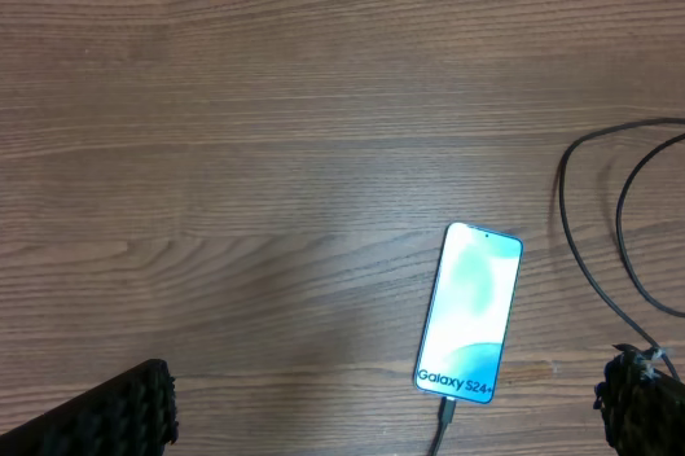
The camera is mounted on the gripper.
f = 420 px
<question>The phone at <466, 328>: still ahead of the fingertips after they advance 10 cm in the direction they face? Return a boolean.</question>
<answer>true</answer>
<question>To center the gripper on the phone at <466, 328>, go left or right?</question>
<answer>right</answer>
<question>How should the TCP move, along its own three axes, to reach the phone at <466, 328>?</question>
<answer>8.4 cm to the right, 17.8 cm down and 24.2 cm forward</answer>
